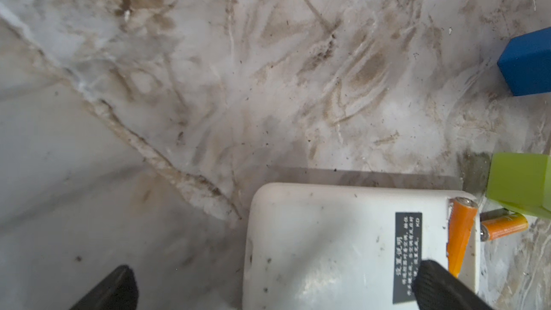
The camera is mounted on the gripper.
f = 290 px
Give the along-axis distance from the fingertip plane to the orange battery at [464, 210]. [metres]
Close to 0.047 m.

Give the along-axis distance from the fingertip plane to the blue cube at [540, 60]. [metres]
Close to 0.115 m.

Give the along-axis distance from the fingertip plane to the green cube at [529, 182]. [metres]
Close to 0.073 m.

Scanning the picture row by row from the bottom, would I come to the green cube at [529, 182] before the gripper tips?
No.

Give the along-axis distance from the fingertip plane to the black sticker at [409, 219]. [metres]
Close to 0.039 m.

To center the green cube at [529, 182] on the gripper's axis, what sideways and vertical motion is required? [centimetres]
It's 15.2 cm right and 2.0 cm down.

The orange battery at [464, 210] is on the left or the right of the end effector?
It's right for the orange battery at [464, 210].

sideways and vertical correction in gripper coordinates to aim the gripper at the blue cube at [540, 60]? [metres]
It's 0.171 m right and 0.036 m up.

